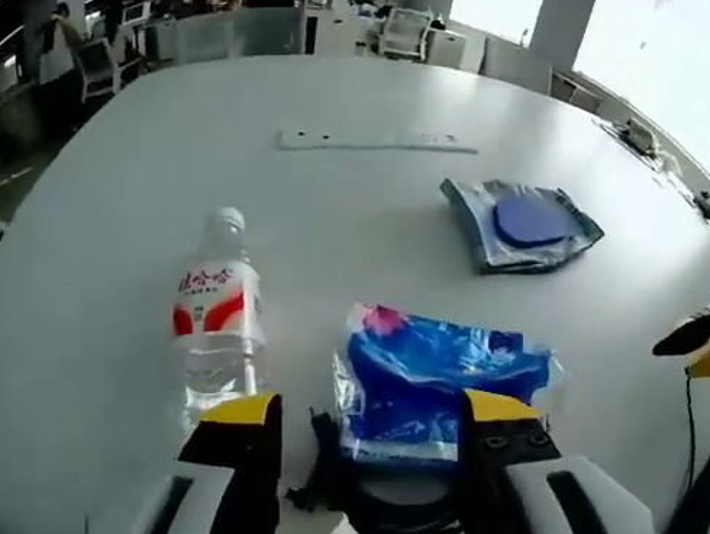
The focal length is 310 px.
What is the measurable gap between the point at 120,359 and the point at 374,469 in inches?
7.33

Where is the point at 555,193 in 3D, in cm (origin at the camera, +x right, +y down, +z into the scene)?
(27.1, -9.9, 34.2)

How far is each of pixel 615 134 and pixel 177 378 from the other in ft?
5.18

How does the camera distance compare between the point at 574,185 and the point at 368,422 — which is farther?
the point at 574,185

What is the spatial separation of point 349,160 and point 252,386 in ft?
0.93

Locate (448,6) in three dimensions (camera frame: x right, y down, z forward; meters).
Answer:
(1.263, -3.660, 2.994)

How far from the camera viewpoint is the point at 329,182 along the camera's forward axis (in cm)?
31.6

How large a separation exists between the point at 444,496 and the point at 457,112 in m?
0.60

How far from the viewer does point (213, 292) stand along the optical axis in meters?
0.15

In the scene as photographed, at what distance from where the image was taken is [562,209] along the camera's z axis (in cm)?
32.7

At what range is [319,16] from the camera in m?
2.12

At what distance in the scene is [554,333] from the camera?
0.22 m

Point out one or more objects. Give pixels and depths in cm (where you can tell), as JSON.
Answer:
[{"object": "white power strip", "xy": [376, 141], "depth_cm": 38.8}, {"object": "blue disc", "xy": [523, 224], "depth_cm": 29.3}, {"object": "round white table", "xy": [100, 206]}, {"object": "blue snack packet", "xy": [433, 378], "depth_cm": 15.6}, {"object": "water bottle", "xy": [219, 319]}]

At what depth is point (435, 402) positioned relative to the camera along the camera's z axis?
15.0 cm

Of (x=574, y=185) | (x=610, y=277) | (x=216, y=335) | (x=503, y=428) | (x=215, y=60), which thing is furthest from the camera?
(x=215, y=60)

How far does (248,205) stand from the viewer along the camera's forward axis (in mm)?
279

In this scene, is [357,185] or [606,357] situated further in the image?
[357,185]

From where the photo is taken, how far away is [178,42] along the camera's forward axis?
0.64 metres
